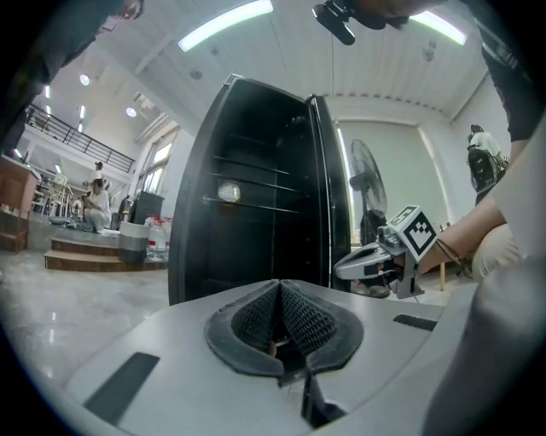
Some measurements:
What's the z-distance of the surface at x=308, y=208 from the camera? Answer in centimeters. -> Around 40.1 cm.
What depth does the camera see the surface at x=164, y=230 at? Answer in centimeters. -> The surface at x=164, y=230 sits about 141.2 cm away.
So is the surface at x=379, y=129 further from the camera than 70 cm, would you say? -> yes
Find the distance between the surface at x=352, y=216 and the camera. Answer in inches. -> About 63.6 in.
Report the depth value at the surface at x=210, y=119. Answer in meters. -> Somewhere near 0.263 m.
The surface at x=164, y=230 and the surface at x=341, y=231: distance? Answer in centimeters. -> The distance is about 200.5 cm.
